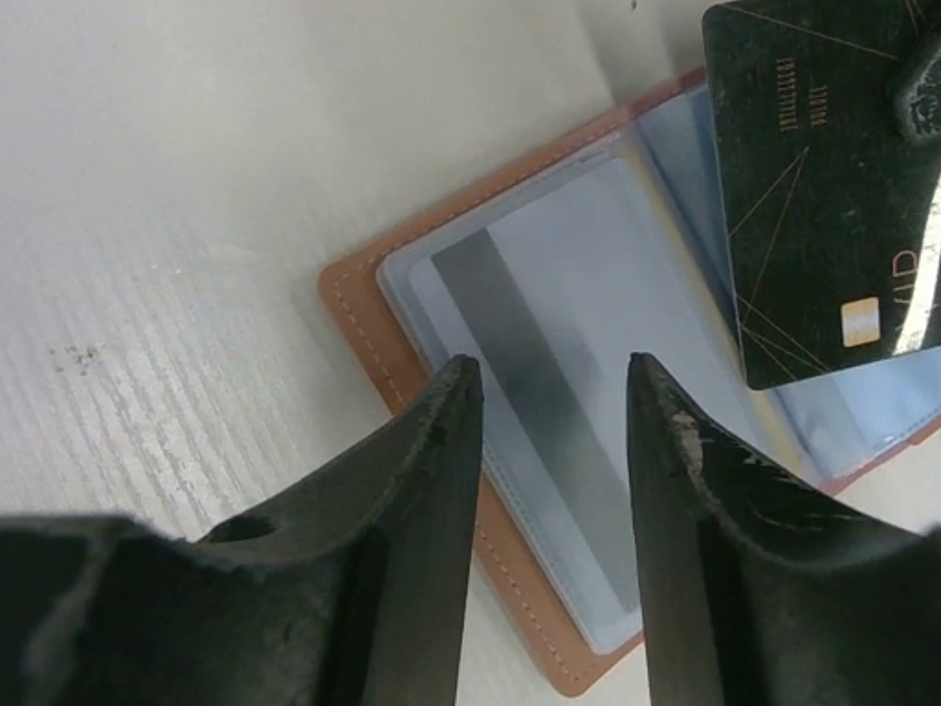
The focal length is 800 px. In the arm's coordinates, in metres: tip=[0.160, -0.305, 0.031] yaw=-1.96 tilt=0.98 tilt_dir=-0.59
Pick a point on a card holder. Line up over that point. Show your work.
Card holder: at (598, 246)
Going straight down, the gripper lands at: (535, 371)
Gap right in the image ≈ 0.013 m
Gap up in the image ≈ 0.026 m
Image right, in the arm's axes = (cos(yaw), sin(yaw)) = (cos(-1.96), sin(-1.96)) = (-0.379, -0.925)
Image up, in the arm's axes = (-sin(yaw), cos(yaw)) = (0.925, -0.379)
Move = gap right × image right + gap up × image up = 0.013 × (-0.379, -0.925) + 0.026 × (0.925, -0.379) = (0.019, -0.022) m
Target = tip + move = (0.160, -0.305) + (0.019, -0.022) = (0.179, -0.327) m
Length of the move = √(0.019² + (-0.022)²) = 0.029 m
Already lined up (within 0.02 m)? 0.029 ≥ 0.02, so no
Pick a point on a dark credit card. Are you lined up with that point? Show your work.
Dark credit card: at (828, 237)
Going straight down, the gripper lands at: (535, 371)
Gap right in the image ≈ 0.059 m
Gap up in the image ≈ 0.027 m
Image right, in the arm's axes = (cos(yaw), sin(yaw)) = (cos(-1.96), sin(-1.96)) = (-0.379, -0.925)
Image up, in the arm's axes = (-sin(yaw), cos(yaw)) = (0.925, -0.379)
Move = gap right × image right + gap up × image up = 0.059 × (-0.379, -0.925) + 0.027 × (0.925, -0.379) = (0.003, -0.065) m
Target = tip + move = (0.160, -0.305) + (0.003, -0.065) = (0.163, -0.370) m
Length of the move = √(0.003² + (-0.065)²) = 0.065 m
Lined up (within 0.02 m)? 0.065 ≥ 0.02, so no
